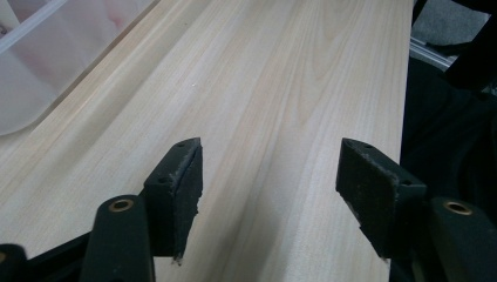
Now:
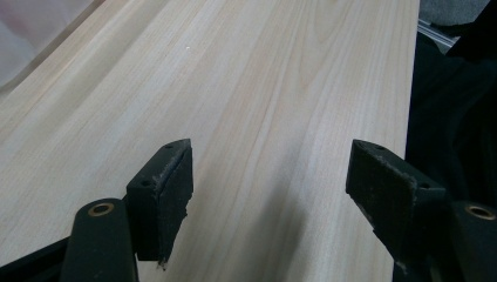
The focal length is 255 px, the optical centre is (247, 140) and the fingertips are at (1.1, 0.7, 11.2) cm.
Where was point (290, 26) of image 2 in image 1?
[289, 64]
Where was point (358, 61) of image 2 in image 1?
[352, 97]
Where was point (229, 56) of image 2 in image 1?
[232, 94]
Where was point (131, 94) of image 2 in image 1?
[143, 131]
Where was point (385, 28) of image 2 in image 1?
[377, 65]
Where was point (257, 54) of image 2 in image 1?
[258, 92]
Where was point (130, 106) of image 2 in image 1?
[141, 143]
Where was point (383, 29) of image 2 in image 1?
[376, 66]
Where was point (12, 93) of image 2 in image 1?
[34, 131]
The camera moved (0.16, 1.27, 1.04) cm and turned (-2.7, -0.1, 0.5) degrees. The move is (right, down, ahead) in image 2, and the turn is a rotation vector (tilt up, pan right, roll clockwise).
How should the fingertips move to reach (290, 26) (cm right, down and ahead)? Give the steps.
In image 1: (289, 64)
Lens distortion: small
Corrected for the turn = (289, 64) rotated by (2.7, 0.1, -0.5) degrees = (289, 50)
Disparity in y = 50 - 26 = 24 px
Pixels from centre = 50 - 140 = -90 px
Depth = (focal length * move down - pixels from centre * move ahead) / disparity = (255 * 1.27 - (-90) * 1.04) / 24 = (323.85 - (-93.6)) / 24 = 417.45 / 24 = 17.4 cm
Right of the camera = (x - centre x) * depth / focal length = (290 - 247) * 17.4 / 255 = 2.9 cm
Down from the camera = (y - centre y) * depth / focal length = (26 - 140) * 17.4 / 255 = -7.8 cm
Offset = (right, down, depth) - fingertips = (2.9, -7.8, 17.4) - (1.1, 0.7, 11.2) = (1.8, -8.5, 6.2) cm
Between the fingers? no
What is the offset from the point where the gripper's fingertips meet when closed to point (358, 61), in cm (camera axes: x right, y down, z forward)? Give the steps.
In image 1: (352, 97)
Lens distortion: small
Corrected for the turn = (352, 97) rotated by (2.7, 0.1, -0.5) degrees = (353, 84)
Disparity in y = 84 - 61 = 23 px
Pixels from centre = 84 - 140 = -56 px
Depth = (focal length * move down - pixels from centre * move ahead) / disparity = (255 * 1.27 - (-56) * 1.04) / 23 = (323.85 - (-58.24)) / 23 = 382.09 / 23 = 16.6 cm
Right of the camera = (x - centre x) * depth / focal length = (358 - 247) * 16.6 / 255 = 7.2 cm
Down from the camera = (y - centre y) * depth / focal length = (61 - 140) * 16.6 / 255 = -5.1 cm
Offset = (right, down, depth) - fingertips = (7.2, -5.1, 16.6) - (1.1, 0.7, 11.2) = (6.1, -5.8, 5.4) cm
Between the fingers? no
